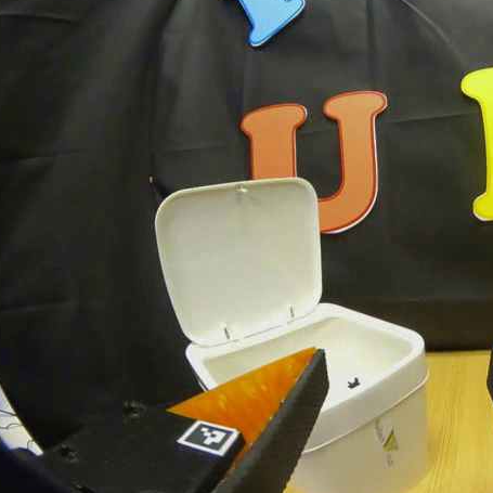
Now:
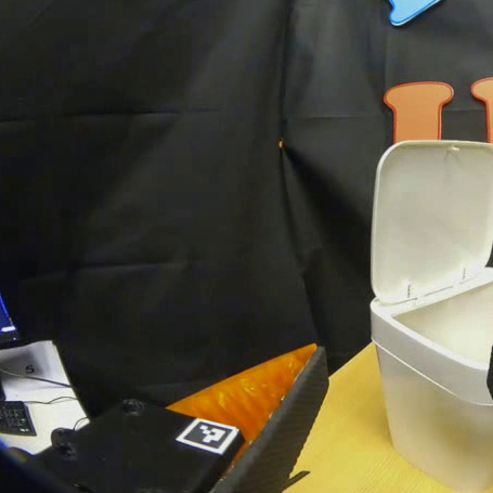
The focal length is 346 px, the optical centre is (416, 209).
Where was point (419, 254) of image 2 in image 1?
[232, 297]
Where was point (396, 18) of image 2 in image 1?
[254, 39]
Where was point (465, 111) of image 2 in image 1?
[318, 132]
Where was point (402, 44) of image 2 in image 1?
[261, 66]
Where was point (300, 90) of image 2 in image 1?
[166, 121]
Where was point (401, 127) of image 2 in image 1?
[257, 154]
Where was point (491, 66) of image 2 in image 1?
[346, 81]
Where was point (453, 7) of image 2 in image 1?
[311, 20]
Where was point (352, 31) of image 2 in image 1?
[215, 56]
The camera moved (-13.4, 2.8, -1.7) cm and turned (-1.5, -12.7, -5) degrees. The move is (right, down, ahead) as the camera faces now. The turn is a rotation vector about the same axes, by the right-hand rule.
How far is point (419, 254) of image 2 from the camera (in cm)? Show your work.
Match in image 1: (232, 297)
Lens distortion: too large to triangulate
Depth by eye ≈ 37.2 cm
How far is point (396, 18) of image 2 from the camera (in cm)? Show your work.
Match in image 1: (254, 39)
Lens distortion: too large to triangulate
Depth by eye ≈ 71.2 cm
